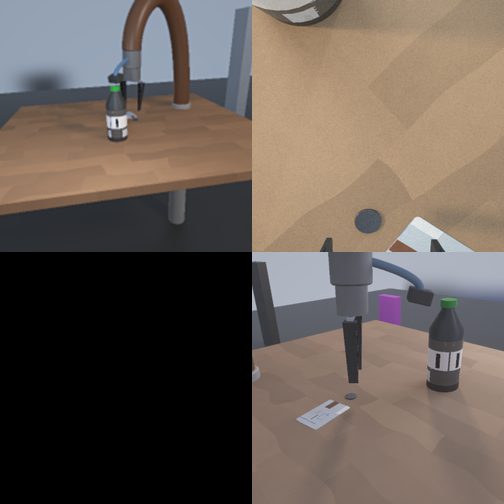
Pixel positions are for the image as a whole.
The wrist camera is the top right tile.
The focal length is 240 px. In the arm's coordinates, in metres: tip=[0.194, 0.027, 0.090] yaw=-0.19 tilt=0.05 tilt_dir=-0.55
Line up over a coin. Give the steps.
Coin: pixel (368, 221)
Spot straight below the gripper: (375, 206)
Offset right in the image ≈ -0.006 m
Offset up in the image ≈ -0.012 m
Image right, in the arm's axes = (cos(yaw), sin(yaw)) = (cos(-0.19), sin(-0.19)) = (0.982, -0.189)
Image up, in the arm's axes = (-sin(yaw), cos(yaw)) = (0.189, 0.982)
Move = offset right · image right + offset up · image up = -0.006 · (0.982, -0.189) + (-0.012) · (0.189, 0.982) = (-0.008, -0.011) m
Goal = tip + move = (0.194, 0.027) + (-0.008, -0.011) = (0.186, 0.016) m
Length of the move = √((-0.008)² + (-0.011)²) = 0.014 m
Lined up before moving (within 0.02 m)? 0.014 < 0.02, so yes
